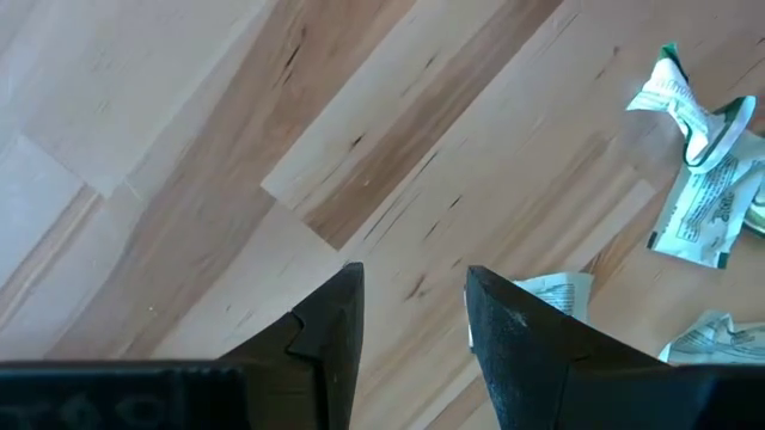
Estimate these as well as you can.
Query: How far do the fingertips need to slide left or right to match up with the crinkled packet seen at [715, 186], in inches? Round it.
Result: The lateral shift required before the jaws line up with the crinkled packet seen at [715, 186] is 5 inches to the right.
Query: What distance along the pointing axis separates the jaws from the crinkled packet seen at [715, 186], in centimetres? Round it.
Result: The along-axis distance from the fingertips to the crinkled packet seen at [715, 186] works out to 6 centimetres.
